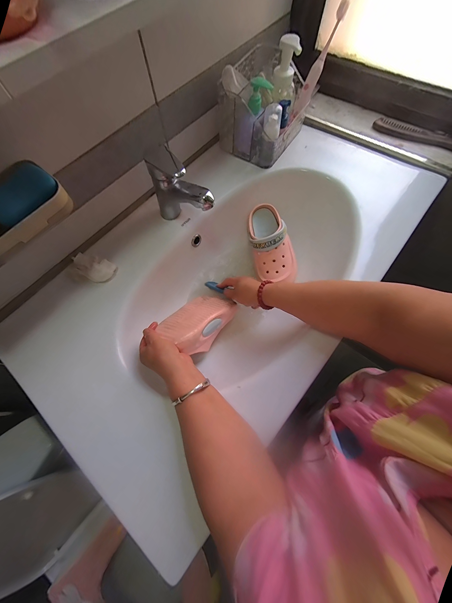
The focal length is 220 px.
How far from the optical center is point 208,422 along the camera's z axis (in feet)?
0.86

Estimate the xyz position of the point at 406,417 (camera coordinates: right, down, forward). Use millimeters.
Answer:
(164, 107, 201)

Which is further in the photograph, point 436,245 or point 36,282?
point 436,245

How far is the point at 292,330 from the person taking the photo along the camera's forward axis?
1.353 feet

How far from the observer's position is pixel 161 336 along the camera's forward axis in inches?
14.12

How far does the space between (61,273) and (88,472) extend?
34.5 cm

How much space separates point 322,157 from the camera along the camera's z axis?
526 mm

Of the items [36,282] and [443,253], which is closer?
[36,282]

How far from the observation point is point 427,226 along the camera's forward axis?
58.4 centimetres

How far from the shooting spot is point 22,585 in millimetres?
479

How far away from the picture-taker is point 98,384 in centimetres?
32.8

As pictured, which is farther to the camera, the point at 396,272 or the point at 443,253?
the point at 396,272

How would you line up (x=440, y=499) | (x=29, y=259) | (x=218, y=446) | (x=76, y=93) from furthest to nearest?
(x=29, y=259), (x=76, y=93), (x=218, y=446), (x=440, y=499)

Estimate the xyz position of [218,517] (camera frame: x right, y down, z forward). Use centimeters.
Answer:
(-0.8, 22.0, 20.9)

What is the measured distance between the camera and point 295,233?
59.5cm

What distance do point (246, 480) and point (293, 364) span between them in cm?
17.8

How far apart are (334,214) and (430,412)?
1.526ft

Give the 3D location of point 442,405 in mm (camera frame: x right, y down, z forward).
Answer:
(170, 84, 176)

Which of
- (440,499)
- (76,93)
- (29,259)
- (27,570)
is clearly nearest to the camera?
(440,499)

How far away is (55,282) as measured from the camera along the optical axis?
405 millimetres

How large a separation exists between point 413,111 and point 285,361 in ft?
2.17

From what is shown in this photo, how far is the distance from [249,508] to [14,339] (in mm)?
439

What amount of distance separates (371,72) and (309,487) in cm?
83.4
